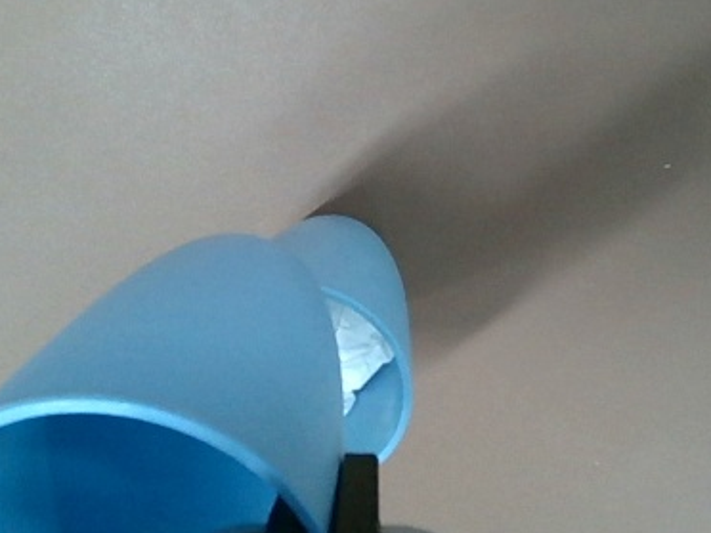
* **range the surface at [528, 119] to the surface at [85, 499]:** 8.5in
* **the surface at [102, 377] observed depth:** 4.9in
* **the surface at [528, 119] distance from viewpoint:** 12.0in
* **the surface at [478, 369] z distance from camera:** 13.8in
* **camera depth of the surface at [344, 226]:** 12.3in
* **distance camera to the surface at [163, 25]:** 12.1in
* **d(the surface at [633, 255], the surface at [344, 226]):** 5.0in
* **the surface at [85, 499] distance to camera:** 7.4in
